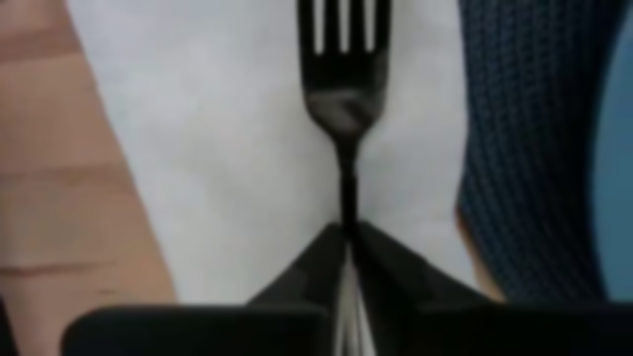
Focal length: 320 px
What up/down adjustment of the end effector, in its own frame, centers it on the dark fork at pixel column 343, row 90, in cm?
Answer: up: 4.8 cm
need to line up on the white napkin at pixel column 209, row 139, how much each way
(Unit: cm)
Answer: left: 5.3 cm / up: 2.8 cm
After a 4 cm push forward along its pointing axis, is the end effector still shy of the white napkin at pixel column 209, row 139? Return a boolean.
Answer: false
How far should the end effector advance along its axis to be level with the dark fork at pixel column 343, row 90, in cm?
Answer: around 0.9 cm
